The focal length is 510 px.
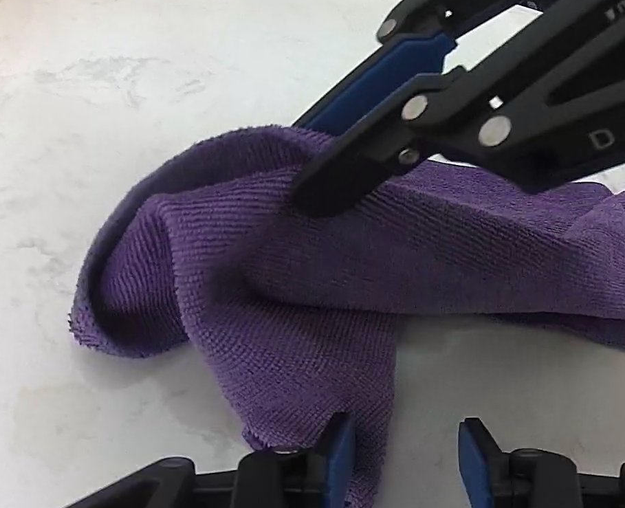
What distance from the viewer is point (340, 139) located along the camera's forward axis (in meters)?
0.127

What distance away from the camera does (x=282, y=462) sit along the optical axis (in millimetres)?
100

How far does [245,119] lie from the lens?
27.9 centimetres

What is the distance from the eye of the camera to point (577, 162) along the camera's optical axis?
87 millimetres

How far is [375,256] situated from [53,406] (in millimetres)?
124

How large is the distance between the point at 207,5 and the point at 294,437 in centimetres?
35.5

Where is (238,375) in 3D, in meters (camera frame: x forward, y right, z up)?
(0.149, -0.023, -0.036)

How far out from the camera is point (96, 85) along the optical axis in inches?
11.21

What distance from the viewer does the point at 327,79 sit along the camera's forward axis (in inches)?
12.70

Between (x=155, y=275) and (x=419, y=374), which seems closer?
(x=155, y=275)

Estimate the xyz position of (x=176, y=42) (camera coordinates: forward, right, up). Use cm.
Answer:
(32.9, -9.9, 14.7)

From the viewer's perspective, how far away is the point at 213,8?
376 millimetres

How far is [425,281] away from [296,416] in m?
0.063

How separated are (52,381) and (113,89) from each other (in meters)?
0.188

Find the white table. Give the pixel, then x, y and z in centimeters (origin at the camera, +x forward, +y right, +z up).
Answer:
(17, 223), at (20.7, -13.7, 1.7)

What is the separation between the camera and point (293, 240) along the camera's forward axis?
0.497 ft

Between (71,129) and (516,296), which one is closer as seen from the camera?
(516,296)

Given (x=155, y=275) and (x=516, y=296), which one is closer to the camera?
(x=155, y=275)
